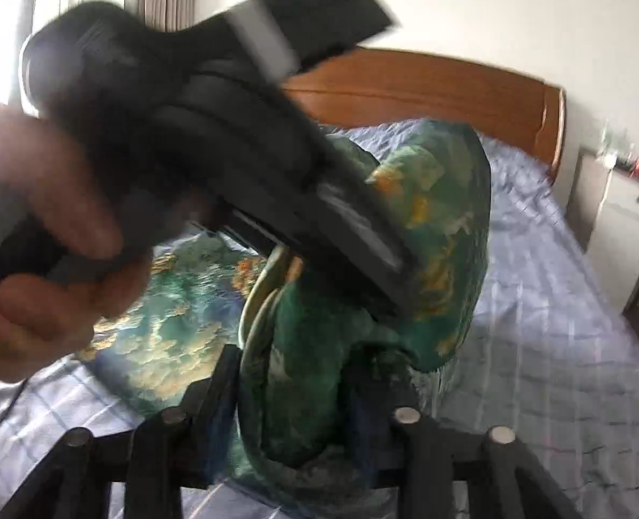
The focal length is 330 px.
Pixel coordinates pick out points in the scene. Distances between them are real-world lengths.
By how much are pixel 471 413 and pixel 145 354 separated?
12.97 inches

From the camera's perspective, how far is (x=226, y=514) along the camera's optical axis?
0.188 metres

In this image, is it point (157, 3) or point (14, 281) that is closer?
point (14, 281)

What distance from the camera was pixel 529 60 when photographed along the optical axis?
4.279 feet

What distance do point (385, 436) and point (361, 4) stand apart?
119 mm

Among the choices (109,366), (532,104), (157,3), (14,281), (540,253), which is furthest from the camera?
(157,3)

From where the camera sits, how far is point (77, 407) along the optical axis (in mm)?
247

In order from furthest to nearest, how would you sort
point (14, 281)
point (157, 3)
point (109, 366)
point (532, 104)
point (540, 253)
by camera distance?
point (157, 3)
point (532, 104)
point (540, 253)
point (109, 366)
point (14, 281)

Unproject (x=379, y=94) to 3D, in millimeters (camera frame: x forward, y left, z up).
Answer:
(1658, -354, 920)

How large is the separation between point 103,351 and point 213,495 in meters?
0.186

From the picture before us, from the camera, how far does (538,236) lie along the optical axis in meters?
0.796

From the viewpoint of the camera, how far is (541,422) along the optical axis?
0.855ft

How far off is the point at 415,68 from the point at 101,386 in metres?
1.916

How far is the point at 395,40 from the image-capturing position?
62.41 inches

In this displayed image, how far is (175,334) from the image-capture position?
0.298 meters

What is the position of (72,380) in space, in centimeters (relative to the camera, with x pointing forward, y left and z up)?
(27.4, 27.4, -13.8)

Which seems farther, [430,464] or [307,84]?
[307,84]

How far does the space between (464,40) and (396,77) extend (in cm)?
49.1

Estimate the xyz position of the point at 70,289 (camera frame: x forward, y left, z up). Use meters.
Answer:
(0.069, 0.066, -0.008)

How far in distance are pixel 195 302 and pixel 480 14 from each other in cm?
203.1

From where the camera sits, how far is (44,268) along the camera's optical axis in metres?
0.063

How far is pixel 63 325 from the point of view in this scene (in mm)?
67

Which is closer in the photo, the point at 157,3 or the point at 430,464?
the point at 430,464
